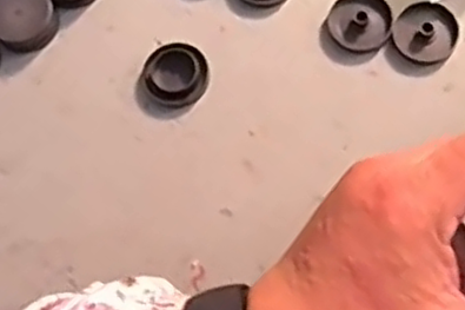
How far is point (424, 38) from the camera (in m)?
0.396
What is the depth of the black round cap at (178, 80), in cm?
39.8
